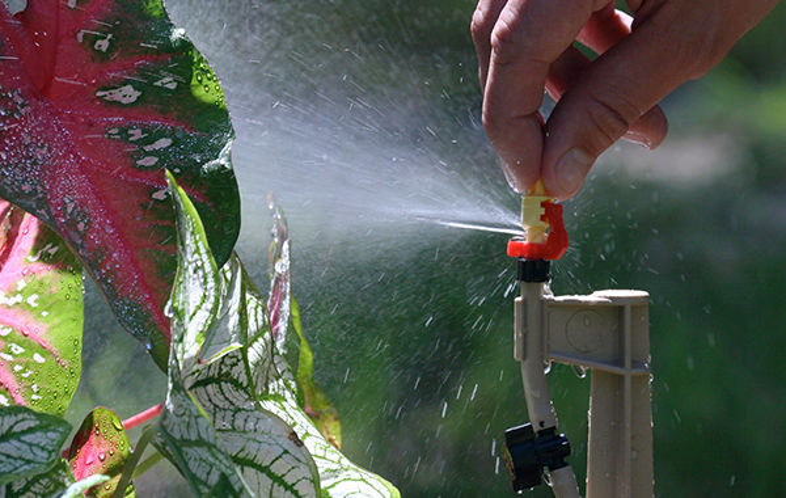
Please tell me how long the micro sprinkler head located at (x=540, y=228) is. (in centimeters) Approx. 2.3 cm
Quick check: width of the black plastic clip located at (x=533, y=455)? (in centimeters) Approx. 1.8 cm
Distance between the red nozzle body located at (x=552, y=237) and the micro sprinkler head located at (x=540, y=228) please
(in centimeters) Approx. 0.4 cm
I'd like the real length of the red nozzle body located at (x=552, y=237), please. (in centimeters) Approx. 1.9 cm
Estimate how far from the lens the micro sprinkler head located at (x=540, y=228) is. (in centimeters) Approx. 25.6 cm
Where along the depth axis is the red nozzle body located at (x=552, y=237), counting from the camera? (in centimeters) Approx. 25.5 cm
Along the viewing direction, how far away is the black plastic clip located at (x=533, y=455)? (in centimeters) Approx. 24.6 cm
